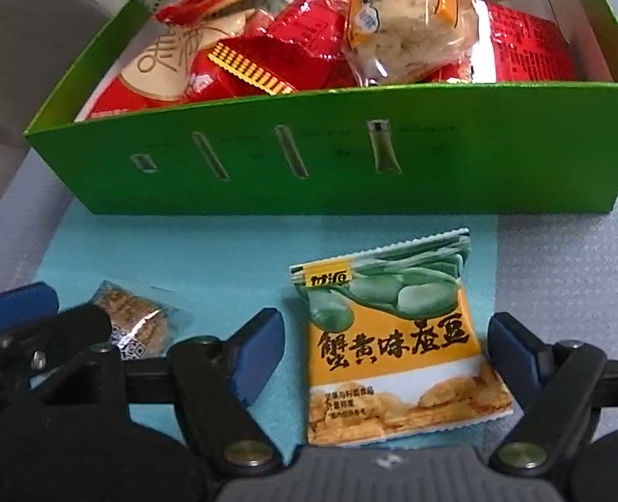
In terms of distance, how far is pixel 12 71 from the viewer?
18.98 inches

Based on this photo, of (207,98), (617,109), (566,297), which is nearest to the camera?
(617,109)

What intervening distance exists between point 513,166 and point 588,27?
8.3 cm

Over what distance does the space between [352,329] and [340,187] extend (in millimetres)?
60

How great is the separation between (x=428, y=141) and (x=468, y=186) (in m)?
0.028

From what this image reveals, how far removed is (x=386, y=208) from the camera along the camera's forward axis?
190mm

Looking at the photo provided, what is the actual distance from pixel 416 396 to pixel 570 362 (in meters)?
0.063

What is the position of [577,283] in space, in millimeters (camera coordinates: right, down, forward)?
(98, 14, 152)

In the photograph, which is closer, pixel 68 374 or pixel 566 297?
pixel 68 374

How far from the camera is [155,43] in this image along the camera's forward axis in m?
0.215

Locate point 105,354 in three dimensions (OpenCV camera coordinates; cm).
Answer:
(-4.3, 2.2, 9.0)

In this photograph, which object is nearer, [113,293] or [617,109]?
[617,109]

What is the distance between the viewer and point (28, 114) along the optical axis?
0.633m

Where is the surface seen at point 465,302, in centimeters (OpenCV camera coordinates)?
(5.2, 1.8, 14.8)

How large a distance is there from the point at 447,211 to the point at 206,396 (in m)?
0.135

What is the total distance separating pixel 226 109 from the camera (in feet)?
0.519

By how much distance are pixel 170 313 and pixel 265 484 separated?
0.157 meters

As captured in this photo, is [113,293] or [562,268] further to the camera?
[113,293]

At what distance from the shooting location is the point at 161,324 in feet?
0.643

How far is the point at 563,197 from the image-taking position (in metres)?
0.160

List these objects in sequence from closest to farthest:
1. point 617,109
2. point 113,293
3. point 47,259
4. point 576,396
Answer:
point 576,396, point 617,109, point 113,293, point 47,259

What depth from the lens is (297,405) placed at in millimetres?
163

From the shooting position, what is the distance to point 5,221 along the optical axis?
0.285m
